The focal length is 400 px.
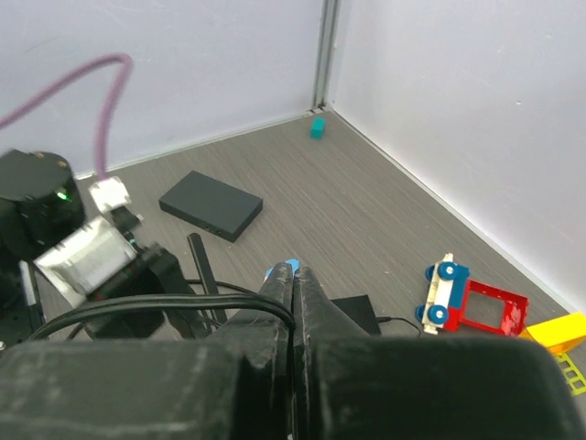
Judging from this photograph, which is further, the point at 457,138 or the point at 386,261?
the point at 457,138

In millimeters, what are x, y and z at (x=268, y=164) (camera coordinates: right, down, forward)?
(-50, -116, 838)

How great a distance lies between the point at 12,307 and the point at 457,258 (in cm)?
69.7

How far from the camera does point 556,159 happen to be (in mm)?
597

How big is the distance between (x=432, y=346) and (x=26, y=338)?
0.629 metres

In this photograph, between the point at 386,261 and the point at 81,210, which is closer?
the point at 81,210

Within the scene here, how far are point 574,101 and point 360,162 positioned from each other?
40.5cm

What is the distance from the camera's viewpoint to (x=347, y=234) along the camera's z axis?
713 mm

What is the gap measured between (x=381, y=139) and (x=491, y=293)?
0.455 meters

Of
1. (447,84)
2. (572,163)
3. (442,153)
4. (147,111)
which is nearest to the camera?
(572,163)

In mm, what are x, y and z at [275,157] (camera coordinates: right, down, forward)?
(-38, -135, 856)

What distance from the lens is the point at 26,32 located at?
2.121 feet

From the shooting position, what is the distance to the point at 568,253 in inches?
24.62

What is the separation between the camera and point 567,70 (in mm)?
546

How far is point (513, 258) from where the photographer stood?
697 mm

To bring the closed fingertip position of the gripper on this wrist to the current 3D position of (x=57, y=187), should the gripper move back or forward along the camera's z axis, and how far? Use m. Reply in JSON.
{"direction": "forward", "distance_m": 0.140}

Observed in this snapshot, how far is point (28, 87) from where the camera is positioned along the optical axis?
2.289 feet

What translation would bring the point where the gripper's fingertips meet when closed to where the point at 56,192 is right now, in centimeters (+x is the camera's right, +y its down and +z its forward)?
(-17.1, -3.9, 13.9)

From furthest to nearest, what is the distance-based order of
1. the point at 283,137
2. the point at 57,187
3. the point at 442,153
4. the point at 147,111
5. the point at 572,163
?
the point at 283,137 > the point at 147,111 > the point at 442,153 > the point at 572,163 > the point at 57,187

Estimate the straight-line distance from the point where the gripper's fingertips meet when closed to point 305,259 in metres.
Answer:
0.519

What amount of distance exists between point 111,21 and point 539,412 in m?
0.833

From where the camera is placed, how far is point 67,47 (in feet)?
2.265

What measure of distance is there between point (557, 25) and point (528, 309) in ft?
1.386

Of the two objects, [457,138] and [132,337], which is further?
[457,138]

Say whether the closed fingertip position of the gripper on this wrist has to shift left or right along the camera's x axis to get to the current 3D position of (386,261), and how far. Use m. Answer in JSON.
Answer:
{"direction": "right", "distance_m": 0.161}

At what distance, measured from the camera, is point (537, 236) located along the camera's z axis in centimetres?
66.1

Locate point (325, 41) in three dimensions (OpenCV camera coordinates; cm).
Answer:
(7.8, -42.4, 94.3)
